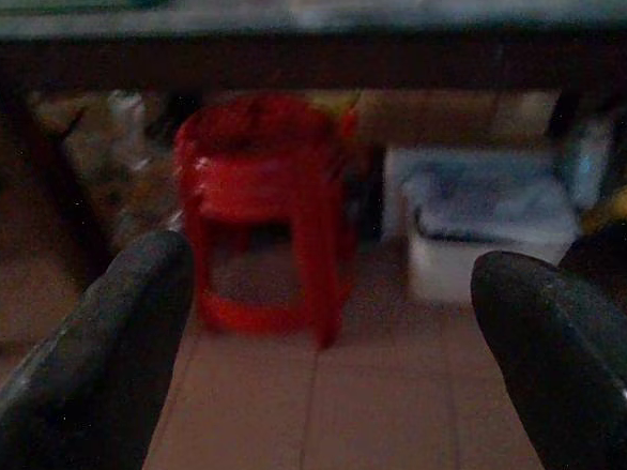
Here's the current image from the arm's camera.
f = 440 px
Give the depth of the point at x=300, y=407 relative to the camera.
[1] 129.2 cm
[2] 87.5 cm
[2] 87.5 cm
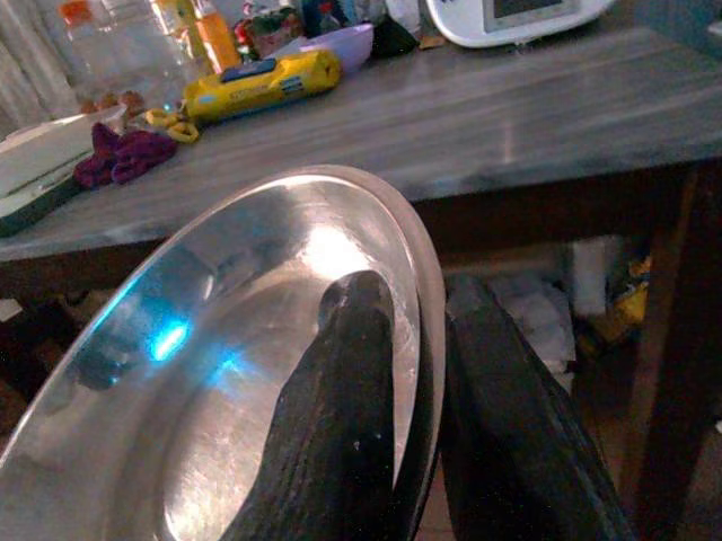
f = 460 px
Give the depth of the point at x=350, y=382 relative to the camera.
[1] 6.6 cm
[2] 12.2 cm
[1] 6.6 cm
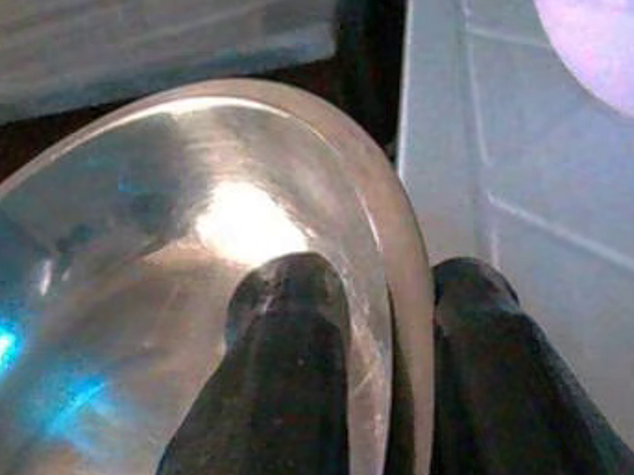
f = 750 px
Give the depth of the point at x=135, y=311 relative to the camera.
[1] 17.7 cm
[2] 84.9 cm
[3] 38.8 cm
[1] 17.7 cm
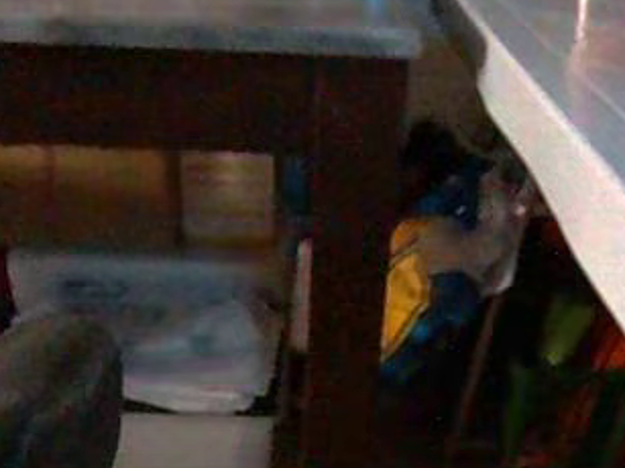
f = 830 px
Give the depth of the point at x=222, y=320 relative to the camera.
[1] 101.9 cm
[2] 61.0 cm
[1] 101.9 cm
